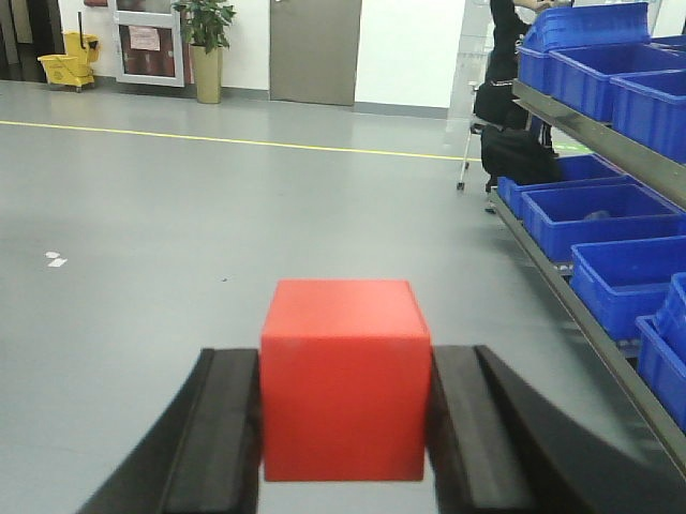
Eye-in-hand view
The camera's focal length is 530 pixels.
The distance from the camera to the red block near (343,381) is 10 cm.
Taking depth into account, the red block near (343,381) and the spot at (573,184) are 231 cm apart.
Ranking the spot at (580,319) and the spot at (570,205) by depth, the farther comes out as the spot at (570,205).
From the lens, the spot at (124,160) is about 340 cm away.
